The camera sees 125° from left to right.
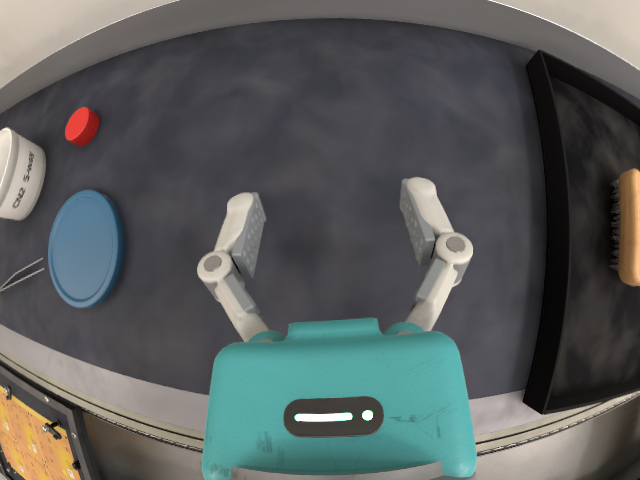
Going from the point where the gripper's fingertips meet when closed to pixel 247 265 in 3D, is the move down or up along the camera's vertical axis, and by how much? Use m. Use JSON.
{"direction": "down", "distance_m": 0.024}

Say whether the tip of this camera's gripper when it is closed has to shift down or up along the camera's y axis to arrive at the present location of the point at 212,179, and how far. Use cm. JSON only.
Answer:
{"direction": "up", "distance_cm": 2.6}

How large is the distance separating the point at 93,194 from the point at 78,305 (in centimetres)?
8.7

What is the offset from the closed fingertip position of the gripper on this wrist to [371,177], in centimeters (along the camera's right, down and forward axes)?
(2.8, -2.5, 5.9)

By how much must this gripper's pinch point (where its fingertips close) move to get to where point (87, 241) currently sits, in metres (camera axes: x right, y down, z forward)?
(-0.184, 0.016, 0.057)

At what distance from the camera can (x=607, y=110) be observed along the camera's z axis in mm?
174

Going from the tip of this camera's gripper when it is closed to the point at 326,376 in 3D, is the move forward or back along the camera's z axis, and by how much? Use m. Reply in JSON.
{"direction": "back", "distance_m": 0.065}

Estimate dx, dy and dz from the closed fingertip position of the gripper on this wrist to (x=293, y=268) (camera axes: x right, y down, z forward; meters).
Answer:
(-0.020, 0.032, 0.054)

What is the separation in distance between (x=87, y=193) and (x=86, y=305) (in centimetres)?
8.8

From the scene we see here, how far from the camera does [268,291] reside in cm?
17.2

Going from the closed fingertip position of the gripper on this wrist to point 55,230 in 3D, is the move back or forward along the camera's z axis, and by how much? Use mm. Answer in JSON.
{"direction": "forward", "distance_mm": 60}

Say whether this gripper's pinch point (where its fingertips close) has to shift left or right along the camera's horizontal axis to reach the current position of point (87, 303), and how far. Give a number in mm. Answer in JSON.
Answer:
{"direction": "left", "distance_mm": 180}

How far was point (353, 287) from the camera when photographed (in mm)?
170

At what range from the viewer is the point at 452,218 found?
6.78 inches

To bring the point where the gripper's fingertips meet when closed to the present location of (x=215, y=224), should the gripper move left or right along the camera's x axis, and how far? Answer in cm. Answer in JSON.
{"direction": "left", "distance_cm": 7.2}

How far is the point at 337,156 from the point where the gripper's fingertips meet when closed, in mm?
73

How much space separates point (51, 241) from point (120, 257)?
0.293ft

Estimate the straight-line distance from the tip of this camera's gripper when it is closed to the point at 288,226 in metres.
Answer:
0.062

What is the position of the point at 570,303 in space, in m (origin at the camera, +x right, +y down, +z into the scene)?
(0.185, 0.047, 0.157)

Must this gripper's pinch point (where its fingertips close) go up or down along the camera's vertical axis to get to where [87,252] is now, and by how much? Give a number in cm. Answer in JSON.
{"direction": "down", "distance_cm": 2.4}
